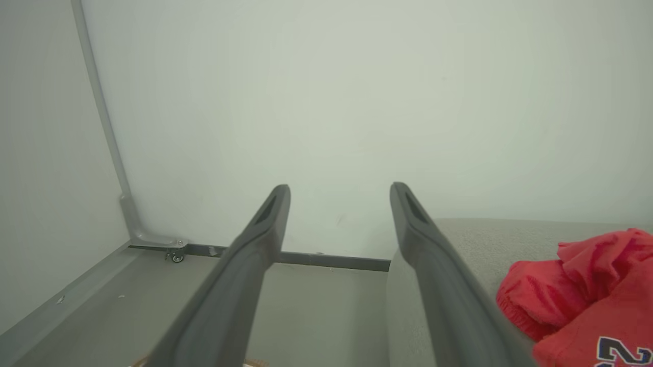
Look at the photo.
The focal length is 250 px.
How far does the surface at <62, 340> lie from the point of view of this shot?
In camera coordinates, the surface at <62, 340> has a depth of 0.630m.
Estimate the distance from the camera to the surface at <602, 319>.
The range from the camera to the surface at <602, 319> is 0.186m.
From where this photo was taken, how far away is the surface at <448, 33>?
The z-distance from the camera to the surface at <448, 33> is 0.562m.
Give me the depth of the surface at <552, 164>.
The depth of the surface at <552, 164> is 0.644m.
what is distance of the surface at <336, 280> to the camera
The depth of the surface at <336, 280> is 0.868m.
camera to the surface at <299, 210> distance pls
The surface at <299, 210> appears at a camera distance of 0.847m.
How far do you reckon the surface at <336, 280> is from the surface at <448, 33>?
The distance separating the surface at <336, 280> and the surface at <448, 33> is roughly 0.762m.
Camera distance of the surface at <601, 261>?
From the viewpoint of this photo, the surface at <601, 261> is 0.203m away.
